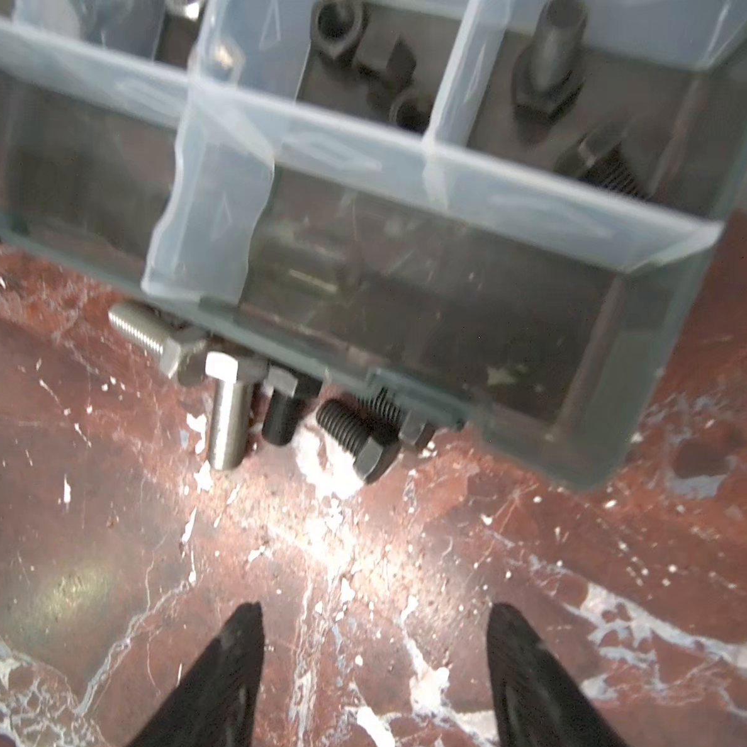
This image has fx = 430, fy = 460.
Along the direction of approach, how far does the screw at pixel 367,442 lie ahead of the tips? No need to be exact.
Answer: approximately 7 cm
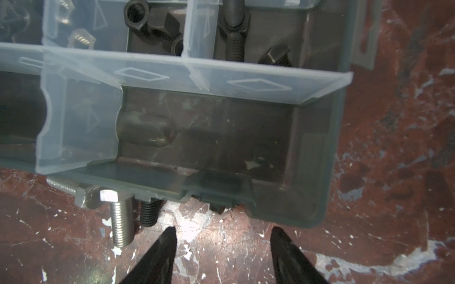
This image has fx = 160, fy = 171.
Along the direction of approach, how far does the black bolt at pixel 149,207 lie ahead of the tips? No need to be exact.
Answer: approximately 3 cm
